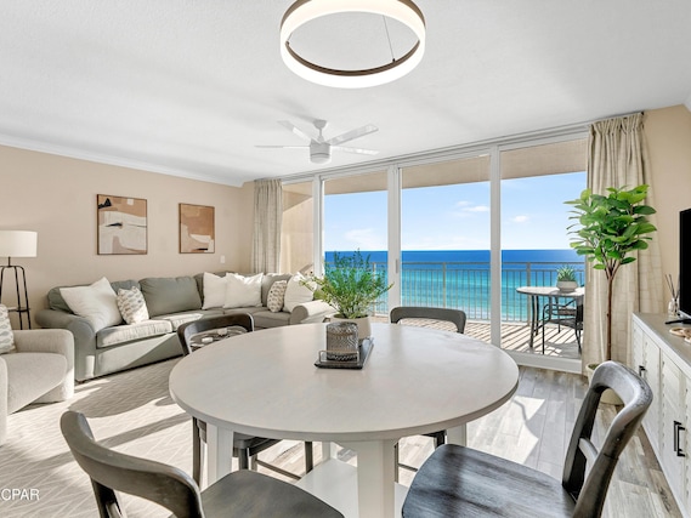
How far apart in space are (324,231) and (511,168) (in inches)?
104

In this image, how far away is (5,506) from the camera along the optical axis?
178 cm

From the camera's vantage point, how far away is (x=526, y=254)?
15.3ft

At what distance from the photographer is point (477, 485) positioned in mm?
1115

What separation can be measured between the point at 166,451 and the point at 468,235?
3.63 meters

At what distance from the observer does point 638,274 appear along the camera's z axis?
3163 mm

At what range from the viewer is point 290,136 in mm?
3790

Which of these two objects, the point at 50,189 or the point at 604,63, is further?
the point at 50,189

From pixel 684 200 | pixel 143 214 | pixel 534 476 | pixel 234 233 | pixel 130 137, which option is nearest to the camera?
pixel 534 476

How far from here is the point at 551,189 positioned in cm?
390

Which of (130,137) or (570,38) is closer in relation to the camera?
(570,38)

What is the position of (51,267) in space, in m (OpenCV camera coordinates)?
(-3.27, 0.09, 4.01)

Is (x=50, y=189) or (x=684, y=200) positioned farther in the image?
(x=50, y=189)

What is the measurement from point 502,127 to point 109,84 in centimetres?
337

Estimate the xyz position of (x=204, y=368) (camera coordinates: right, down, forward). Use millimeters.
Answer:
(-511, 396, 1312)

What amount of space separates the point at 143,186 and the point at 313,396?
480 centimetres

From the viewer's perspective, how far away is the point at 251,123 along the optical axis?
3355mm

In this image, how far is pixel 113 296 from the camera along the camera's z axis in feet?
13.3

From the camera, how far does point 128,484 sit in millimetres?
608

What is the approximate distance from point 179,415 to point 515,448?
2.38 m

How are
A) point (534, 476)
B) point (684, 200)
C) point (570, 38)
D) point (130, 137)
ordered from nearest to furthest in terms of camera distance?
point (534, 476) → point (570, 38) → point (684, 200) → point (130, 137)

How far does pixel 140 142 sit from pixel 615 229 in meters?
4.55

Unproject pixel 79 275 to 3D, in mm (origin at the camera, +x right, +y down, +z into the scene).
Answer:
(-3128, 200, 4241)
